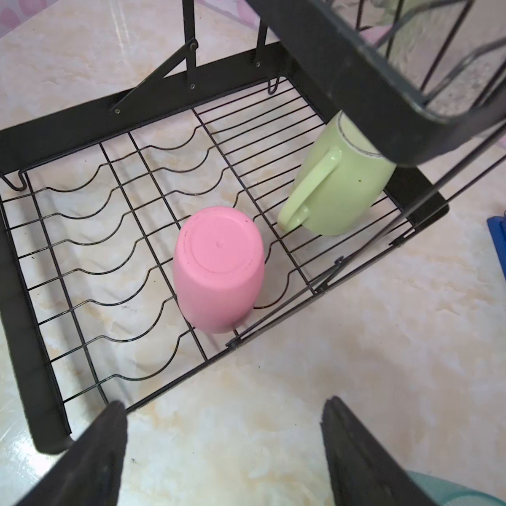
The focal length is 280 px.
Q1. Give the lateral move that would center the gripper on the raised basket near (345, 74). Use centimeters. Format: JSON Positive means right.
A1. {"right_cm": 4.1}

Q2. How far must I translate sideways so my jaws align with the pale-green handled mug near (341, 188)? Use centimeters. Format: JSON Positive means right.
A2. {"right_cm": 10.8}

Q3. Are my fingertips within 5 centimetres of the solid pink plastic cup near (217, 267)? Format: JSON
A3. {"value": false}

